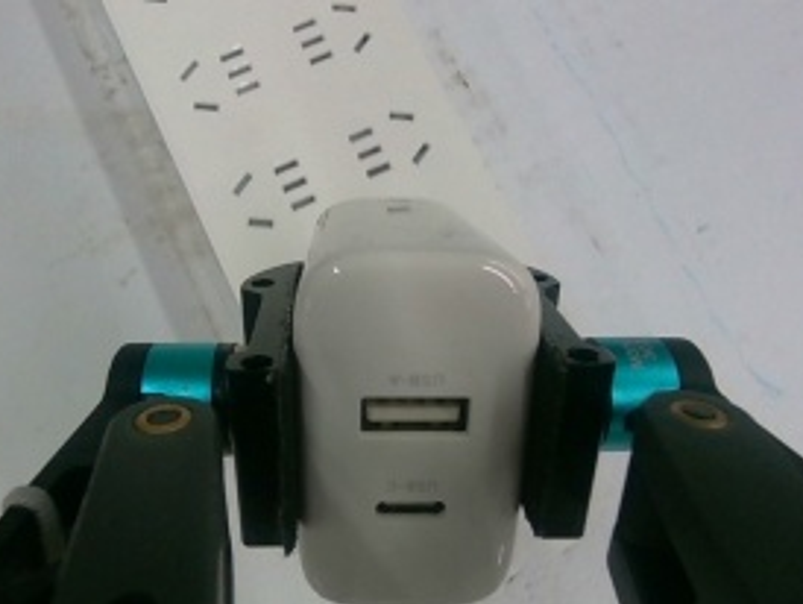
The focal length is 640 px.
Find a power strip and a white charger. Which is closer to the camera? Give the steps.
Power strip: at (306, 115), depth ≈ 19.8 cm
White charger: at (417, 300), depth ≈ 8.6 cm
Depths: 8.6 < 19.8
Closer to the camera: white charger
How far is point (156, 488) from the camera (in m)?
0.064
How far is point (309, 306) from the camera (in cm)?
8.7
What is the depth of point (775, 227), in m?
0.226
